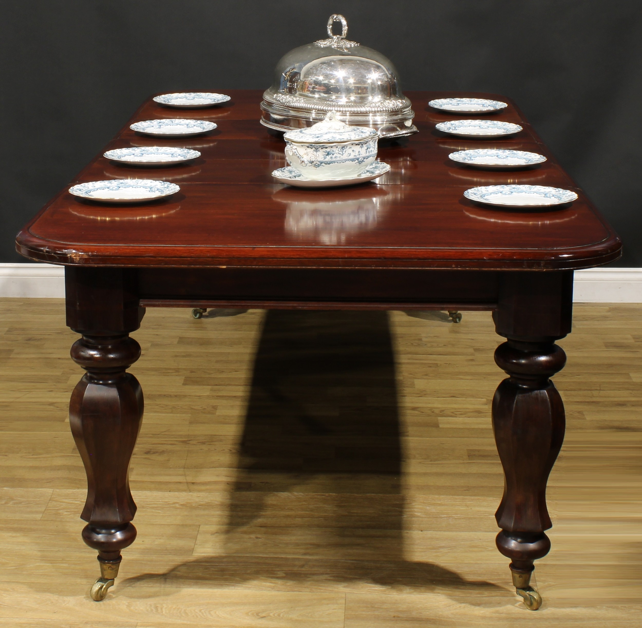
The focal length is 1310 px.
[request] is the mahogany dining table nearer to camera compared to the silver meat dome
(yes/no)
[reply] yes
[request] How far into the scene is the white porcelain plate at (x=304, y=181), counting from the camera?
[reply] 3.01 metres or so.
[request] What's the straight distance from the mahogany dining table at (x=322, y=274) over to the porcelain tureen at (x=331, y=149)?
[reply] Around 0.36 metres, point to point.
[request] Point (x=379, y=441) is further than point (x=542, y=261) by how much?
[reply] My estimate is 1.08 metres.
[request] For the log: distance between the white porcelain plate at (x=304, y=181) and the silver meat dome at (x=338, y=88)?
[reply] Roughly 0.56 metres in a straight line.
[request] Give the depth of the porcelain tureen relative to the camera.
[reply] The camera is 2.99 metres from the porcelain tureen.
[request] Tell me how far into the scene point (x=319, y=1) sits, measured from the camera.
[reply] 4.69 metres, roughly.
